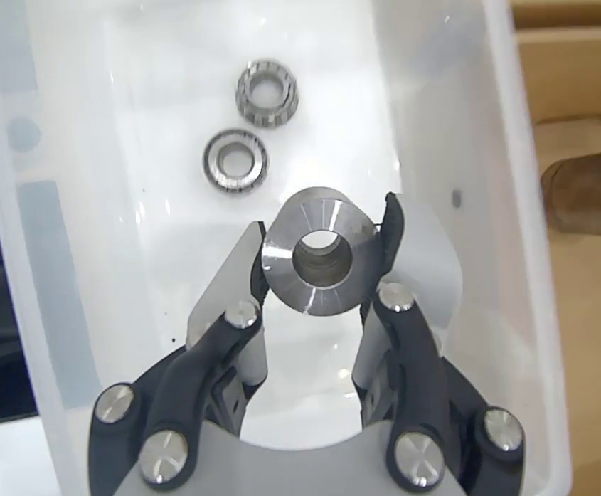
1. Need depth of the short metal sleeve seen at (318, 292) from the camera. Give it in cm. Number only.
11.6
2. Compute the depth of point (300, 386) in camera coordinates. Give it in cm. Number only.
22.7
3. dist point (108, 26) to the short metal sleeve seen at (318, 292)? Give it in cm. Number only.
21.4
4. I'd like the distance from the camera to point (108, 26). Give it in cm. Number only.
19.9
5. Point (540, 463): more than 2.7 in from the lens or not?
yes
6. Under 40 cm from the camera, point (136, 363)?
yes
